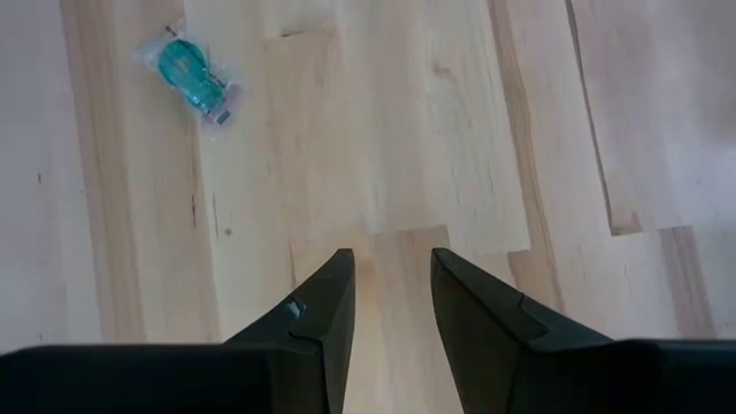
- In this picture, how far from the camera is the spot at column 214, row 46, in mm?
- Around 220 millimetres.
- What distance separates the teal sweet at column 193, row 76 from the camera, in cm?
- Around 20.8 centimetres.
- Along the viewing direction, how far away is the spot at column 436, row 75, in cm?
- Around 21.3 centimetres.
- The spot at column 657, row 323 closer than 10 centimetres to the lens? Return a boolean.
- False
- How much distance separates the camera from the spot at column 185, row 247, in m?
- Around 0.213 metres.
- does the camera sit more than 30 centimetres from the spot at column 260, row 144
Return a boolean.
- False
